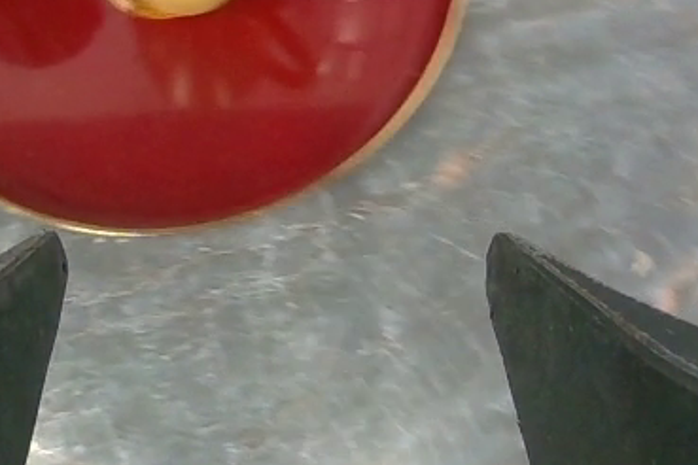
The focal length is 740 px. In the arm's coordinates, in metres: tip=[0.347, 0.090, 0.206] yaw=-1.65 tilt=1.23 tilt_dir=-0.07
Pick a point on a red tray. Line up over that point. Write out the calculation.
Red tray: at (184, 137)
Going straight down, the gripper lands at: (286, 346)
Error right in the image ~ -0.048 m
Error up in the image ~ 0.097 m
Image right, in the arm's axes = (cos(yaw), sin(yaw)) = (cos(-1.65), sin(-1.65)) = (-0.079, -0.997)
Image up, in the arm's axes = (-sin(yaw), cos(yaw)) = (0.997, -0.079)
Move = error right * image right + error up * image up = -0.048 * (-0.079, -0.997) + 0.097 * (0.997, -0.079) = (0.101, 0.040) m
New position = tip + move = (0.347, 0.090) + (0.101, 0.040) = (0.448, 0.130) m
Length of the move = sqrt(0.101**2 + 0.040**2) = 0.109 m
Lined up to begin with (within 0.02 m)? 0.109 >= 0.02, so no
